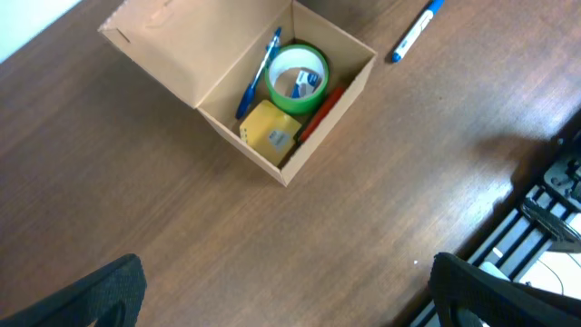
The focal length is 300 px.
Horizontally, the box seen at (194, 40) is offset from the gripper to the left.
Looking down the gripper's axis, the fingertips are behind the box seen at (194, 40) by 0.335 meters.
